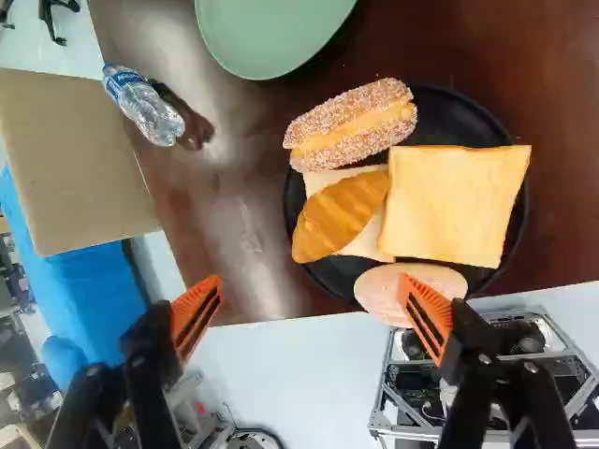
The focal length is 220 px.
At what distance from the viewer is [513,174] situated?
0.179 m

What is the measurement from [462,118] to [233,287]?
39.2 centimetres

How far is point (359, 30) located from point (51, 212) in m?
0.658

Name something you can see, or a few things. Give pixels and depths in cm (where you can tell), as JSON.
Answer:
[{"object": "water bottle", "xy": [143, 104]}, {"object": "black plate", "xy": [517, 220], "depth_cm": 20.0}, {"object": "golden-brown croissant", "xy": [343, 214], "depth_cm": 22.3}, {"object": "seeded bun", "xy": [352, 126], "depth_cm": 19.9}, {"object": "square toast slice", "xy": [455, 203], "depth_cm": 19.9}, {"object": "empty green plate", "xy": [270, 36], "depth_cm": 27.5}]

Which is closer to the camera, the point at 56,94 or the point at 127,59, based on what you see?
the point at 127,59

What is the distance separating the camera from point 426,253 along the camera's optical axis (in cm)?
22.0

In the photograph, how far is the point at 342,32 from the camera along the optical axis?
244 millimetres

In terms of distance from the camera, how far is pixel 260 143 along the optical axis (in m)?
0.316

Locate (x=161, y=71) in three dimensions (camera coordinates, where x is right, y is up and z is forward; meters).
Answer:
(-0.249, 0.274, 0.371)

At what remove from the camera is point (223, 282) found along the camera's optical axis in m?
0.403

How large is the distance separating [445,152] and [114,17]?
616 millimetres

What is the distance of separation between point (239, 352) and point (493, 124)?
5.974 ft

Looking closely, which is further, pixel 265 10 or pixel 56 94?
pixel 56 94

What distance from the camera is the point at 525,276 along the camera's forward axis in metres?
0.214

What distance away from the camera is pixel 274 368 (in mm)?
1463

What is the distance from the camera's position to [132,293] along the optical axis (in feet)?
5.642

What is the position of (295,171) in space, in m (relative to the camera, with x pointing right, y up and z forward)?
(-0.017, 0.079, 0.288)
